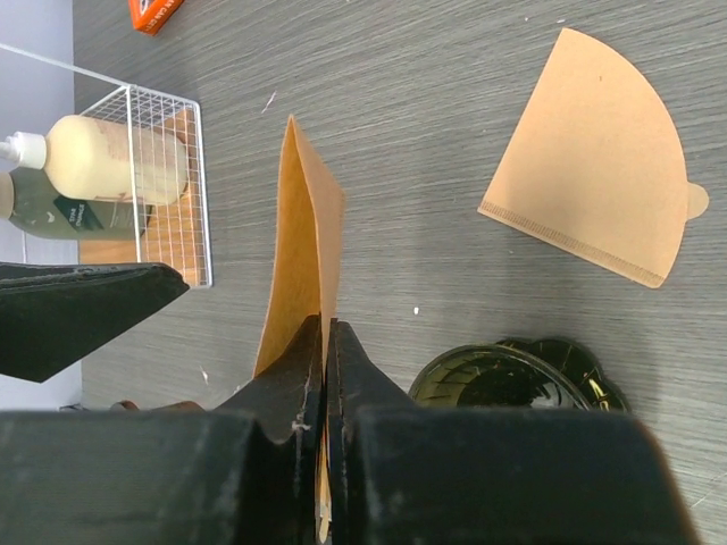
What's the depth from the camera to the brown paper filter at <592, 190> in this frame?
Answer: 284 mm, roughly.
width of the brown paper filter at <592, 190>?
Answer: 112 mm
